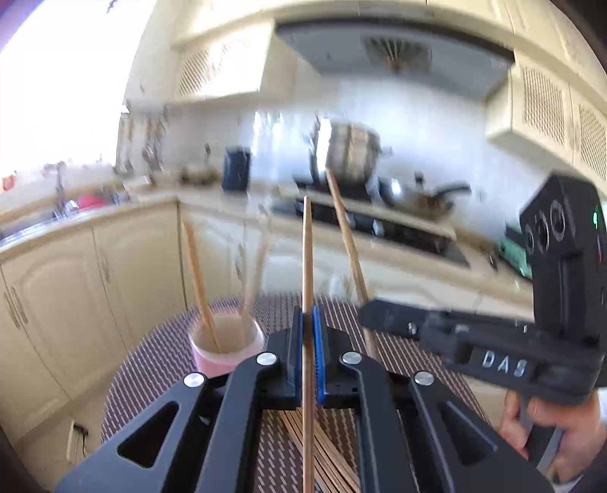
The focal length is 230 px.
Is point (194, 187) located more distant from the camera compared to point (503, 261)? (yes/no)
yes

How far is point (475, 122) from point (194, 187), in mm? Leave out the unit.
1557

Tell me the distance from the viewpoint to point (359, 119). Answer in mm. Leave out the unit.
1053

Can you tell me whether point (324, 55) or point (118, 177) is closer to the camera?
point (324, 55)

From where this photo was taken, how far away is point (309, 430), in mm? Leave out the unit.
104

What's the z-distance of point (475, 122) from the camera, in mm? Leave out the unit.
795

